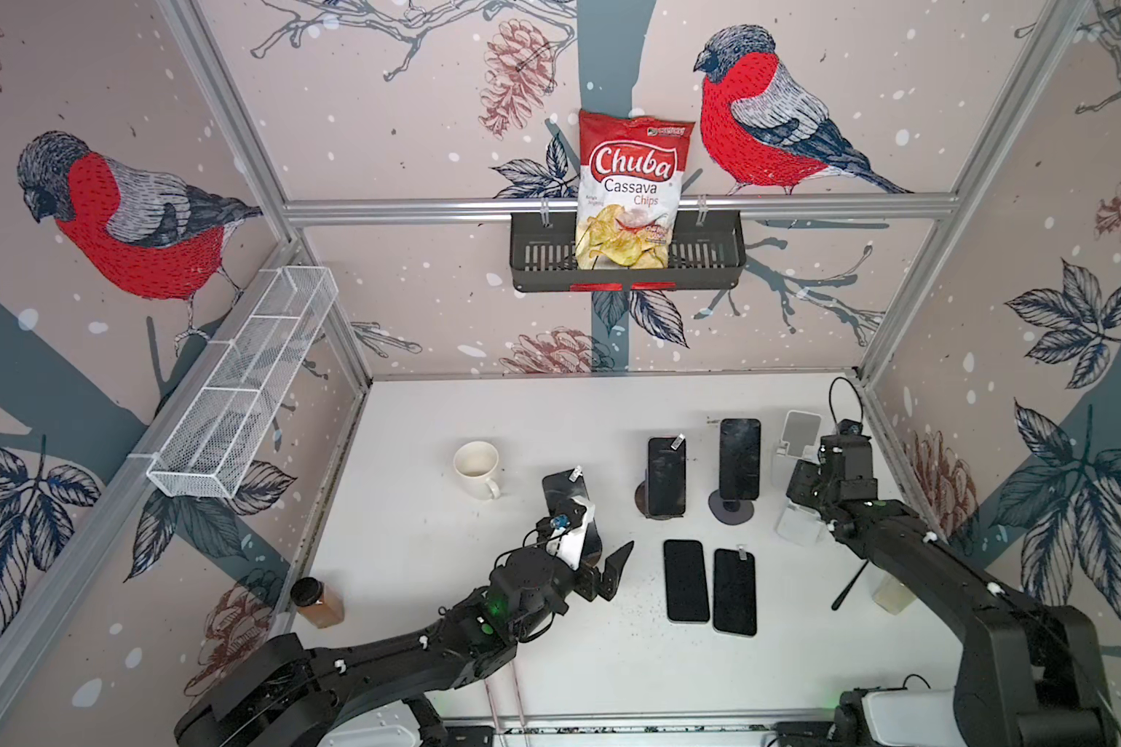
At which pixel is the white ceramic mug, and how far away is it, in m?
(476, 462), 1.002 m
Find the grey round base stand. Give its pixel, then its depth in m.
(733, 511), 1.004 m
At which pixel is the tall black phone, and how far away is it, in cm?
(739, 468), 94.3 cm
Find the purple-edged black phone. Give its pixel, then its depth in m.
(666, 467), 0.957 m
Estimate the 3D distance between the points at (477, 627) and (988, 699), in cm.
50.1
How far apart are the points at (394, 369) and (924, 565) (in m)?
1.114
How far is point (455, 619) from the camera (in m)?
0.622
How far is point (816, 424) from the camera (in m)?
1.004
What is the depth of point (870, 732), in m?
0.637
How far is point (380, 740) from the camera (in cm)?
57.5
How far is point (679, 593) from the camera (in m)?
0.893
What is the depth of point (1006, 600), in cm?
46.9
